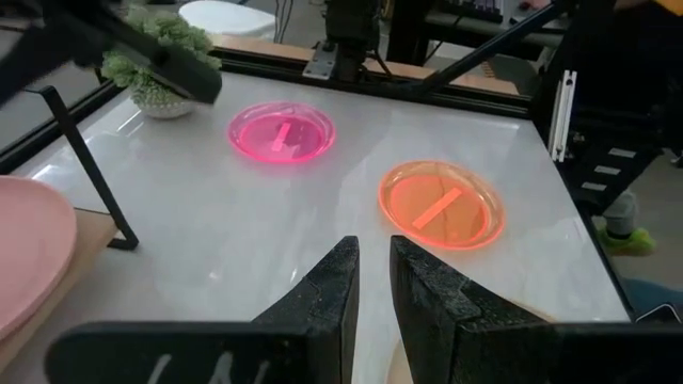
For horizontal centring in the image, the pale pink plate @ (36, 212) has to move to the right.
Horizontally in the image, the pale pink plate @ (36, 212) is, relative to the small orange plate @ (440, 203), to the left.
toward the pale pink plate @ (36, 212), the camera-relative depth direction for the small orange plate @ (440, 203): closer
